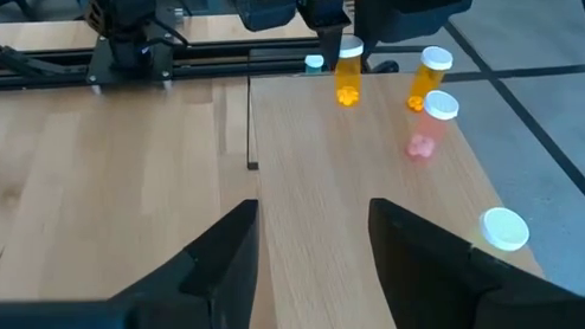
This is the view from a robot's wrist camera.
Depth to the white-capped bottle seen at (505, 228), please. Measure in cm. Tell me briefly.
Along the camera's viewing axis, the white-capped bottle seen at (505, 228) is 22.4 cm out.

Depth to the orange medicine bottle seen at (348, 81), please. Measure in cm. Tell me briefly.
Along the camera's viewing axis, the orange medicine bottle seen at (348, 81) is 33.5 cm out.

Depth to pixel (167, 73), please. Measure in cm. Tell me briefly.
Along the camera's viewing axis, pixel (167, 73) is 57.6 cm out.

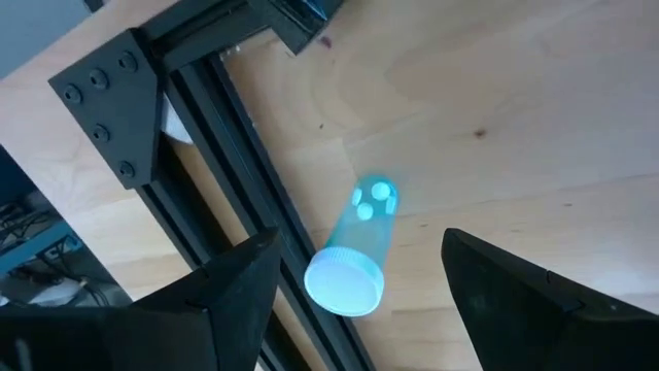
Depth to the black frame rail seen at (248, 186), please. Measure in cm. Tell me briefly.
Along the camera's viewing axis, the black frame rail seen at (248, 186) is 15.7 cm out.

Depth to the pale green bottle seen at (355, 253), please. Measure in cm. Tell me briefly.
Along the camera's viewing axis, the pale green bottle seen at (355, 253) is 10.9 cm out.

Depth to pixel (57, 275), please. Measure in cm. Tell me briefly.
Along the camera's viewing axis, pixel (57, 275) is 148.9 cm out.

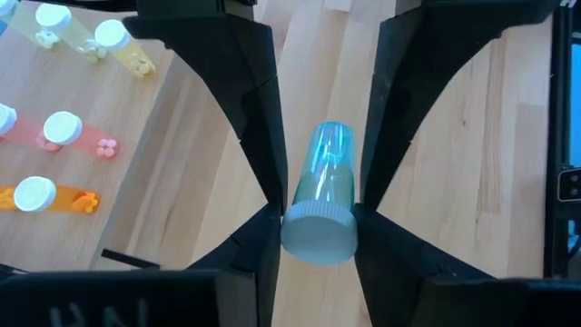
Depth to pixel (449, 243), please. Measure in cm. Tell me briefly.
Along the camera's viewing axis, pixel (449, 243) is 40.7 cm out.

Depth to the pale blue-green bottle seen at (323, 182), please. Measure in cm. Tell me briefly.
Along the camera's viewing axis, the pale blue-green bottle seen at (323, 182) is 10.9 cm out.

Depth to pixel (56, 305), please. Measure in cm. Tell me briefly.
Along the camera's viewing axis, pixel (56, 305) is 3.6 cm out.

